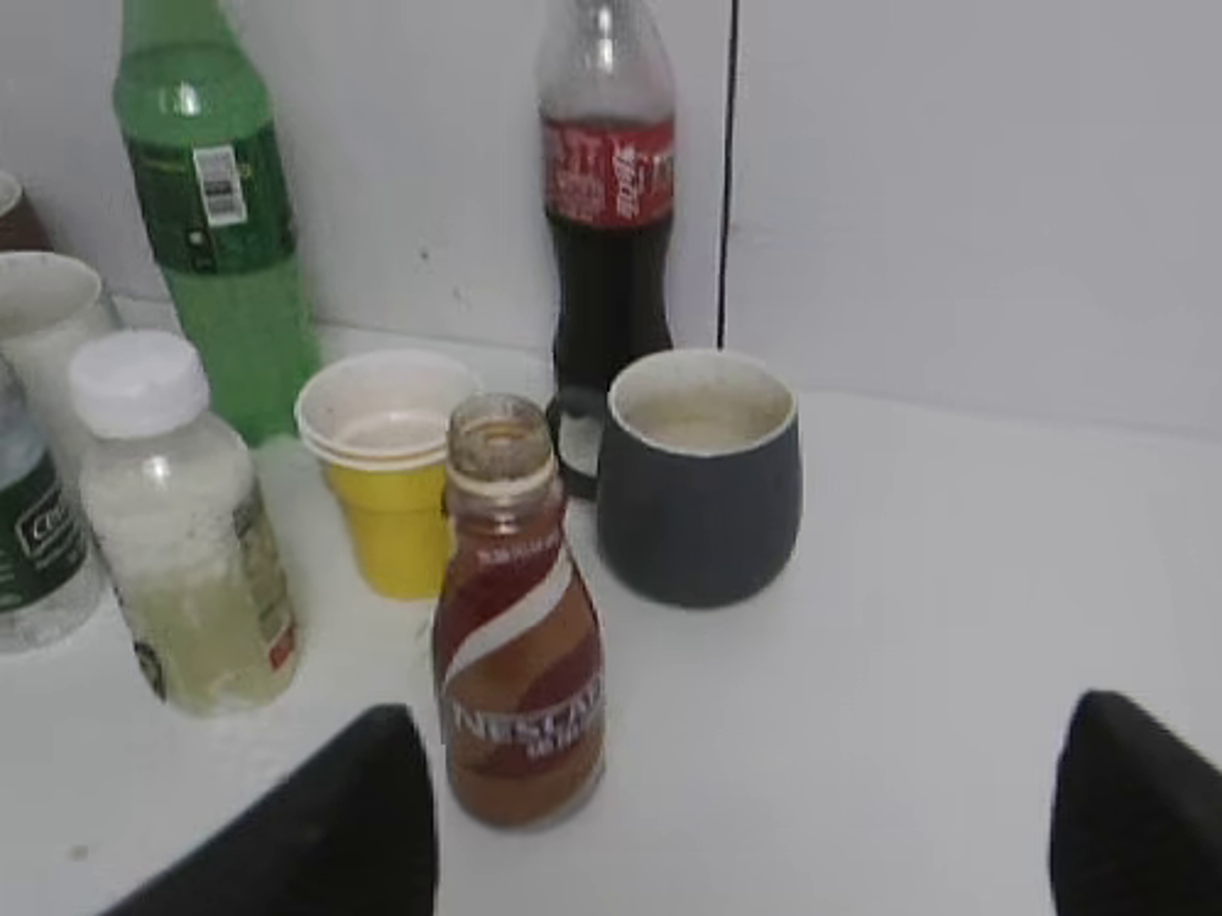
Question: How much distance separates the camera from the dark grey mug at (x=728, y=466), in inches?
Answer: 18.3 in

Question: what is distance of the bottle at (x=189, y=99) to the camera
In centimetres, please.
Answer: 48.0 cm

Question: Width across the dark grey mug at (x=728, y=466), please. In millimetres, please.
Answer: 84 mm

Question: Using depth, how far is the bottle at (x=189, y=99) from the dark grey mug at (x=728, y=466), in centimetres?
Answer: 25.9 cm

